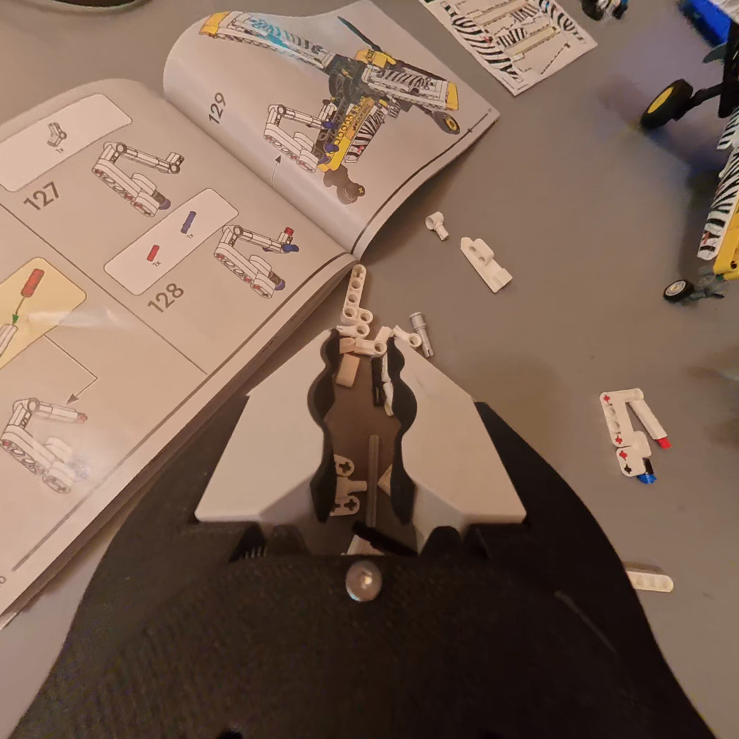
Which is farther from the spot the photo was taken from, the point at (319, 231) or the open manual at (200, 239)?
The point at (319, 231) is the farther one.
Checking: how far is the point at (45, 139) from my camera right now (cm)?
Close to 11.9 cm.
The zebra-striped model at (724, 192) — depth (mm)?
Approximately 206 mm.
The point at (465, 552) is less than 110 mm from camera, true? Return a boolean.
True
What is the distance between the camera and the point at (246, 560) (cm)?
Looks like 5.3 cm.
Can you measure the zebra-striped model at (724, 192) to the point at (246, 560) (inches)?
I get 13.2 in.
